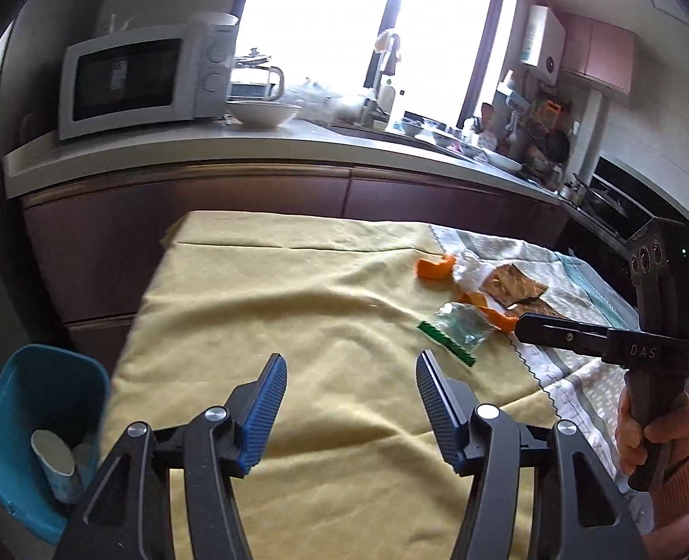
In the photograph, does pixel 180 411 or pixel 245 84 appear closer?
pixel 180 411

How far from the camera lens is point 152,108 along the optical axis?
43.7 centimetres

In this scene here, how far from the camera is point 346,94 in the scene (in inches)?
35.87

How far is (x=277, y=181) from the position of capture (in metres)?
0.516

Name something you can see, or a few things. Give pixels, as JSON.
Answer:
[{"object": "white paper cup", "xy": [54, 458]}, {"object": "blue plastic bin", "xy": [6, 430]}]

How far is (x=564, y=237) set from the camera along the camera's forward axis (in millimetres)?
1234

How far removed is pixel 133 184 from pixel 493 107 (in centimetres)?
173.1

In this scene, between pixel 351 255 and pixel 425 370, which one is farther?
pixel 351 255

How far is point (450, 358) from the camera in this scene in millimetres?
233

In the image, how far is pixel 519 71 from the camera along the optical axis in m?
1.145

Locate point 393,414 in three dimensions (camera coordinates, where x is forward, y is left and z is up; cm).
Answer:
(17.9, -3.3, -9.3)

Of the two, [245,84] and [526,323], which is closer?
[526,323]

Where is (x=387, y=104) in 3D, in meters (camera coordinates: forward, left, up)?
(1.012, -0.175, 0.726)

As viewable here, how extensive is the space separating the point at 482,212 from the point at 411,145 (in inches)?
18.39

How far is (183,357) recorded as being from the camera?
175 millimetres

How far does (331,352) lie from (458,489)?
13.8cm

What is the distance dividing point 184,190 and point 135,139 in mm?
152

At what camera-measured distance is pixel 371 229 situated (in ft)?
1.308
